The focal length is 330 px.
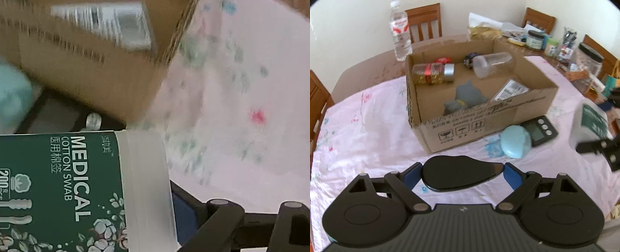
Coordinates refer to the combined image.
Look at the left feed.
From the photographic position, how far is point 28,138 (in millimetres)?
117

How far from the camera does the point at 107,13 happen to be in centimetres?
26.1

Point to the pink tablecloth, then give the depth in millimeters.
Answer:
(263, 84), 314 millimeters

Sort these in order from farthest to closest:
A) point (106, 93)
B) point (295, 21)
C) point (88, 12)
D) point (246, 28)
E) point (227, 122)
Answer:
point (295, 21), point (246, 28), point (227, 122), point (88, 12), point (106, 93)

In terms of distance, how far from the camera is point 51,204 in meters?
0.11

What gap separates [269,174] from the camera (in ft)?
0.89

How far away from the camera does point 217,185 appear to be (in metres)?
0.25

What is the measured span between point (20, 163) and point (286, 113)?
26.1 cm

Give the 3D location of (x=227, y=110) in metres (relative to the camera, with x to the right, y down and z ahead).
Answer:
(0.063, -0.013, 0.286)

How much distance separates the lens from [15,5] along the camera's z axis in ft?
0.58

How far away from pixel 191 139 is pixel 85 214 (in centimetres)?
16.1

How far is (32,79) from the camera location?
0.789 ft

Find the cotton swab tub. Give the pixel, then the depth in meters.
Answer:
(65,197), 0.112 meters

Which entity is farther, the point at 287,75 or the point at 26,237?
the point at 287,75

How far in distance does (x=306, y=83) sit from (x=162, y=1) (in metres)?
0.17

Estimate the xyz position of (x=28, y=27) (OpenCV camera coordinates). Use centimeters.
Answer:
(-7.7, -6.1, 19.2)

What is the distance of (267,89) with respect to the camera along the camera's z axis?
31.1 centimetres

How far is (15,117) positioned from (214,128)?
0.508ft

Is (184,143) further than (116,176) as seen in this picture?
Yes
